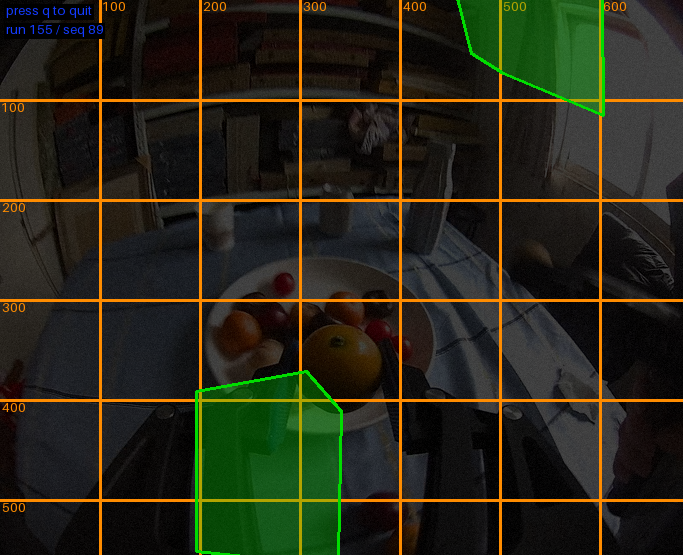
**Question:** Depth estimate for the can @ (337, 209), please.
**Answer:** 18.5 in

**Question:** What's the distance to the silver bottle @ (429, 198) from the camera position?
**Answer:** 16.6 in

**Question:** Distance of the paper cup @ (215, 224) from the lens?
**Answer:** 16.2 in

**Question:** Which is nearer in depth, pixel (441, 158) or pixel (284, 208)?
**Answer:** Pixel (441, 158)

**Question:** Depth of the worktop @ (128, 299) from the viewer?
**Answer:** 13.0 in

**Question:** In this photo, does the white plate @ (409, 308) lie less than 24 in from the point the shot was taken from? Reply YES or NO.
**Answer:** YES

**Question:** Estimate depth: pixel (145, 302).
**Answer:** 12.9 in

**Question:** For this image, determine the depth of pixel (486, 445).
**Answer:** 2.4 in

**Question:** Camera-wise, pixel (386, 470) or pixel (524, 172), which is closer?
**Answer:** Pixel (386, 470)

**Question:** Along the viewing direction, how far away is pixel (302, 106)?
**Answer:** 41.9 in

